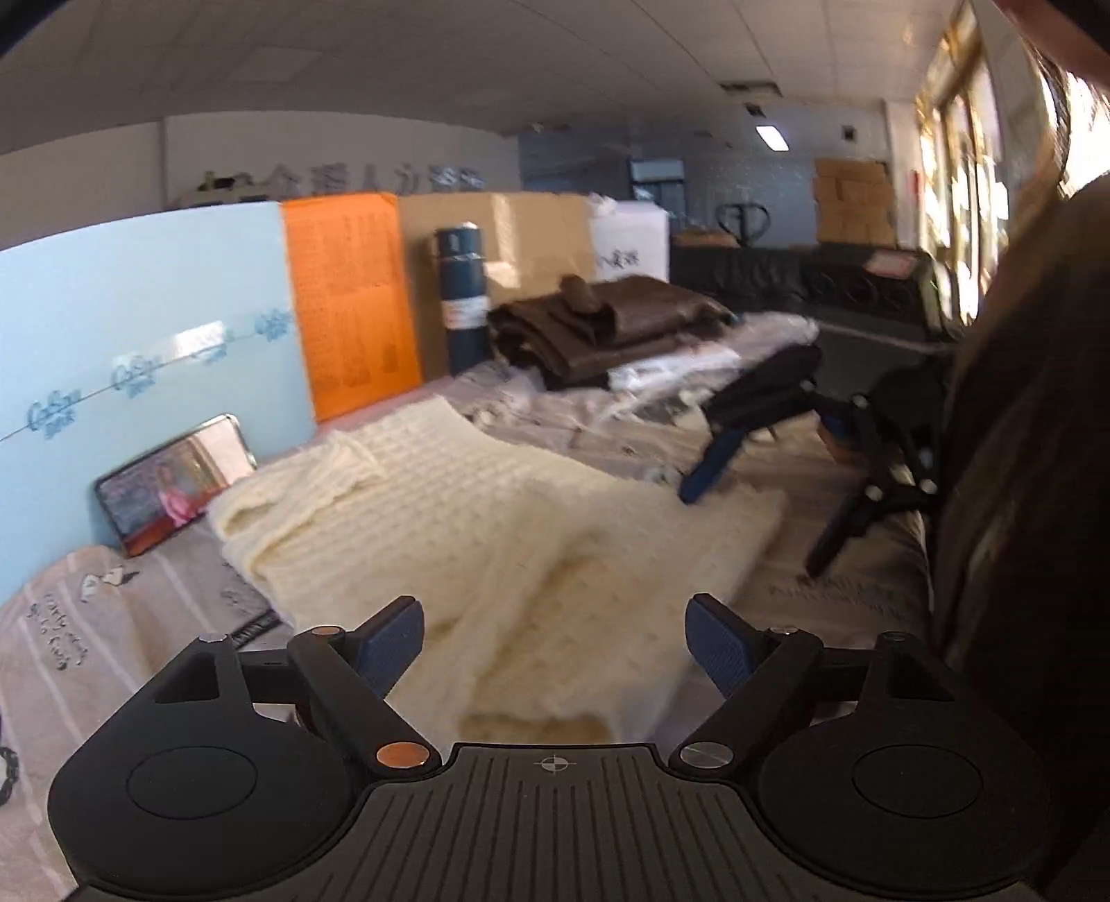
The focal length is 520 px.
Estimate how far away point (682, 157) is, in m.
5.14
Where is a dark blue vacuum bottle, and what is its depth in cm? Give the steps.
Location: (464, 299)
Endpoints: (441, 300), (487, 295)
Apparent span = sqrt((487 - 441)^2 + (300 - 295)^2) = 46 px
Actual span: about 6.1 cm
Distance from the camera = focal length * actual span / apparent span = 520 * 6.1 / 46 = 69.0 cm
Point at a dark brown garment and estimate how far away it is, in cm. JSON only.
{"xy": [583, 330], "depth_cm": 55.9}
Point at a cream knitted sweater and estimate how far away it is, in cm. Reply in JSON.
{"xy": [553, 574], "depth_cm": 26.2}
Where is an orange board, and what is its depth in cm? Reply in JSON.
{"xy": [345, 239], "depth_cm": 56.0}
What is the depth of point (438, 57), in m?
2.78
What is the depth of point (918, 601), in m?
0.20
